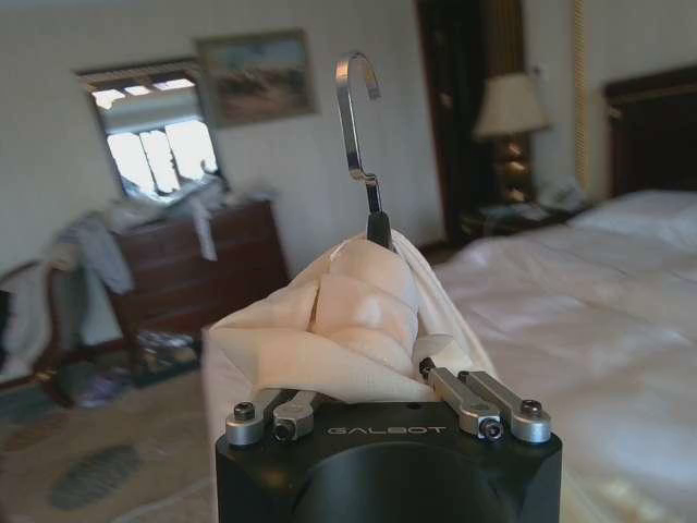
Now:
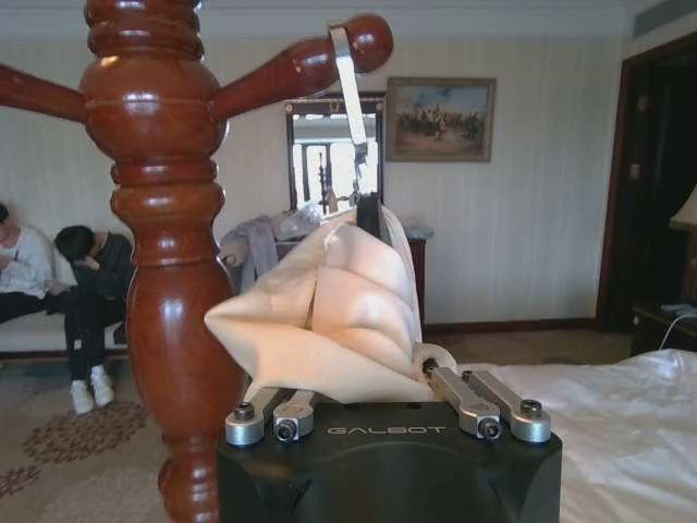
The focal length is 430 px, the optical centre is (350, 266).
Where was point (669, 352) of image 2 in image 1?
[481, 244]
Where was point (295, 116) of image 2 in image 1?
[96, 93]
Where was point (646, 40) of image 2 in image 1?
out of view
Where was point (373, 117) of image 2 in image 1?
[188, 85]
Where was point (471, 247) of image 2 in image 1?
[321, 199]
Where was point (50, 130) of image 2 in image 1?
out of view
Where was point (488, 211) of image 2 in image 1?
[328, 162]
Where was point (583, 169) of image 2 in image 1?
[404, 106]
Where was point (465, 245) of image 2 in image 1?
[315, 198]
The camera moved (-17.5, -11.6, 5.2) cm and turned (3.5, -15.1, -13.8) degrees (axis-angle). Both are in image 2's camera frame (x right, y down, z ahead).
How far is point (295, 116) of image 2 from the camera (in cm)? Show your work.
In image 1: (96, 93)
Lens distortion: small
Corrected for the turn = (96, 93) rotated by (-3.5, 15.1, 13.8) degrees = (272, 101)
Parallax in x = 272 - 295 = -23 px
Pixels from centre = 272 - 350 = -78 px
Depth = (focal length * move right - pixels from centre * move ahead) / parallax = (430 * (-17.5) - (-78) * 5.2) / (-23) = (-7525 - (-405.6)) / (-23) = -7119.4 / (-23) = 309.5 cm
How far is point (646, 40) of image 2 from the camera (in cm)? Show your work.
In image 1: out of view, so can't triangulate
Estimated depth ~ 297.3 cm
